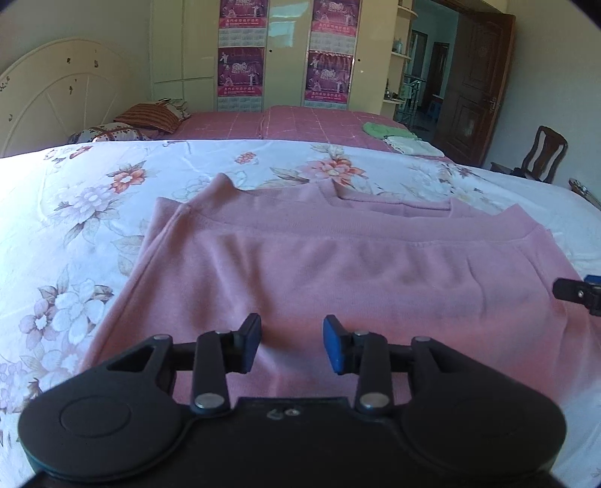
is the point at (x=235, y=123) behind the point at (x=454, y=81) depth-wise
(Y/N)
Answer:
N.
Give me the range from the camera to the point at (x=462, y=45). Tell me briefly.
Answer:
The depth is 2.13 m.
Figure out whether the point at (x=466, y=124) or the point at (x=130, y=266) is nearer the camera. Tell me briefly.
Answer:
That would be the point at (x=130, y=266).
How far back from the lens is the point at (x=254, y=78)? Tell me briefly.
Answer:
Roughly 2.00 m from the viewpoint.
Compute the depth of the point at (x=87, y=382) in camera coordinates. Tell me briefly.
Answer:
0.05 m, roughly.
